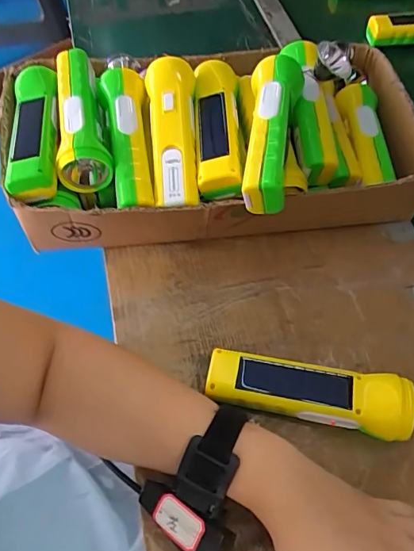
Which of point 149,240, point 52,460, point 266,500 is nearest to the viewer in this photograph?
point 266,500

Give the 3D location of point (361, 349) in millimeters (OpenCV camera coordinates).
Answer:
(144, 69, 418)

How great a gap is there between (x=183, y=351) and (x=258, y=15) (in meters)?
0.583

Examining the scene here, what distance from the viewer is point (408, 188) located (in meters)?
0.437

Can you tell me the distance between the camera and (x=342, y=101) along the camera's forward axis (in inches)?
21.34

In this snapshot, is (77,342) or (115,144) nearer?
(77,342)

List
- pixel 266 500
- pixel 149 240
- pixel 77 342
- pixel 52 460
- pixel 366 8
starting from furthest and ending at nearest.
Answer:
pixel 366 8, pixel 149 240, pixel 52 460, pixel 77 342, pixel 266 500

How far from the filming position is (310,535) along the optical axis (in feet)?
0.919

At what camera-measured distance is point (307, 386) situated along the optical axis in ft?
1.191

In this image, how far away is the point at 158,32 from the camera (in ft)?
2.414

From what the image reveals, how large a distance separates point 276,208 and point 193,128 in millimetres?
132

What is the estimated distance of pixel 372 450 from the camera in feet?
1.216

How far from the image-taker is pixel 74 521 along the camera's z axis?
38.0 cm

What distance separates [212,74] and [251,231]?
0.178 meters

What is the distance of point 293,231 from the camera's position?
1.595 feet

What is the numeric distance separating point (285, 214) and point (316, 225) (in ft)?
0.171

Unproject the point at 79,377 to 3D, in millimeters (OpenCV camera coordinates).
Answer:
(-97, 78, 338)

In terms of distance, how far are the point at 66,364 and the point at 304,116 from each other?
33.8cm

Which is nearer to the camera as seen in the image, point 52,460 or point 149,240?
point 52,460

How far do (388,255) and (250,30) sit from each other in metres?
0.415

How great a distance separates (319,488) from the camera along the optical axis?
28.7cm

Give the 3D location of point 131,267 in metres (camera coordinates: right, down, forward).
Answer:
(-0.079, -0.008, 0.461)

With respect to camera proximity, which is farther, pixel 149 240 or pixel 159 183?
pixel 149 240
